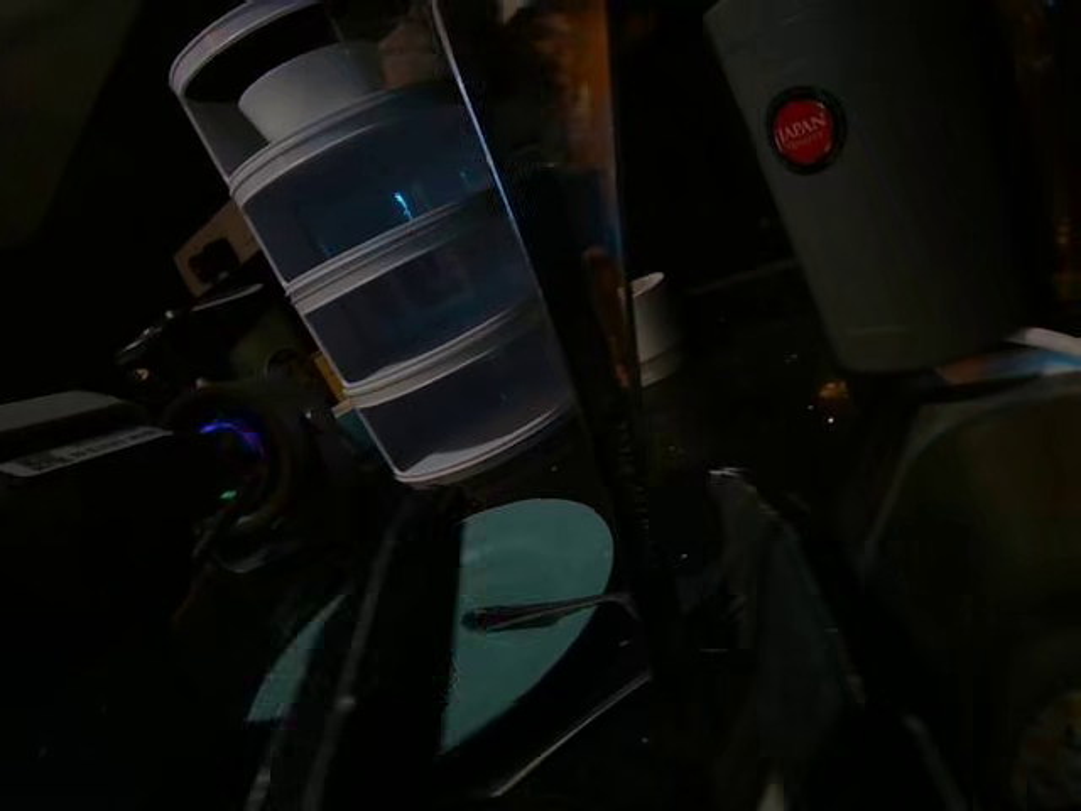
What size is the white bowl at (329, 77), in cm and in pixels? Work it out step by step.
True size ≈ 12.2 cm
Edges: (249, 118), (377, 54)
Size in the image = √((377 − 249)² + (118 − 54)²) = 143 px
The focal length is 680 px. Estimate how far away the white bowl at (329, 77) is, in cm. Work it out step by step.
Depth = focal length × true size / size in the image = 680 × 12.2 / 143 = 58.0 cm
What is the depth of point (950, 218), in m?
0.364
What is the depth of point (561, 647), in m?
0.300
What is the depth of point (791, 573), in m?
0.079
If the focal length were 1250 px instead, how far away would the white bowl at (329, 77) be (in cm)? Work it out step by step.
Depth = focal length × true size / size in the image = 1250 × 12.2 / 143 = 106.6 cm
